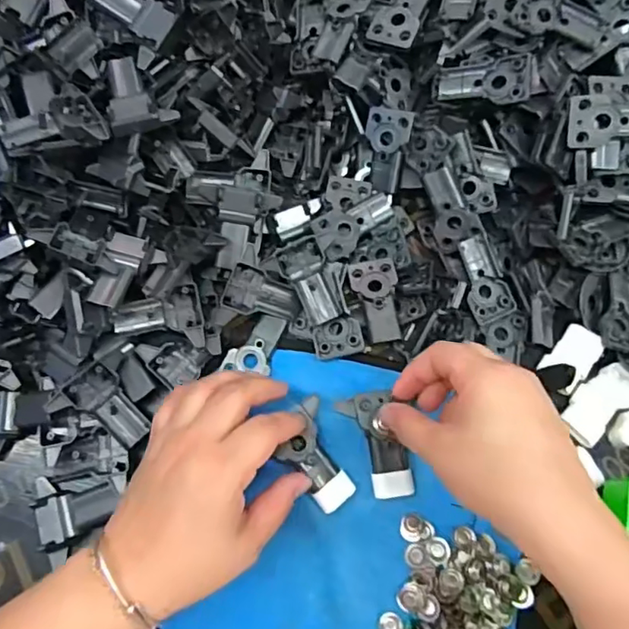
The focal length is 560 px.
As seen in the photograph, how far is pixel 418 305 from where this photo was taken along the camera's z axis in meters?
0.401

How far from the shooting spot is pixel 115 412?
359mm

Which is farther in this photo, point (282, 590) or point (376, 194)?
point (376, 194)

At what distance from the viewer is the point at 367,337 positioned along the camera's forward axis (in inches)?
15.54

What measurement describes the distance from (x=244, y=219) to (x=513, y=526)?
9.52 inches

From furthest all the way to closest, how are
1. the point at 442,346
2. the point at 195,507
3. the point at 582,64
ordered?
the point at 582,64, the point at 442,346, the point at 195,507

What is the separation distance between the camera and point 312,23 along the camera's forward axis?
0.399 m

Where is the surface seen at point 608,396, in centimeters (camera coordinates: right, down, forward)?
(19.4, 5.3, 39.5)

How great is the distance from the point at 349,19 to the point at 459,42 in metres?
0.079

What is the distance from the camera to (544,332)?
40.2cm

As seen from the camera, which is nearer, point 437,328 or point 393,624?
point 393,624

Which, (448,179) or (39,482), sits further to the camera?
(448,179)

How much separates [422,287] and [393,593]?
0.637ft

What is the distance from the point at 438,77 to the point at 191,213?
0.203 metres

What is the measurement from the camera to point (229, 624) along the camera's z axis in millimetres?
349

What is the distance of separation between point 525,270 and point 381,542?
21.5 centimetres

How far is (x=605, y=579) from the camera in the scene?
26.6 cm

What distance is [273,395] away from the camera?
0.351 meters

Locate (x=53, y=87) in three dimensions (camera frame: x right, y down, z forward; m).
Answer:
(-0.176, -0.153, 0.352)

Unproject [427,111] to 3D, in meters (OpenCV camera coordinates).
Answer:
(0.085, -0.158, 0.427)

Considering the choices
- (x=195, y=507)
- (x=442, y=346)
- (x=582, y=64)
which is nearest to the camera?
(x=195, y=507)

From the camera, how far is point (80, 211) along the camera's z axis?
0.369 metres

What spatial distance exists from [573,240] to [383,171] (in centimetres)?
14.3
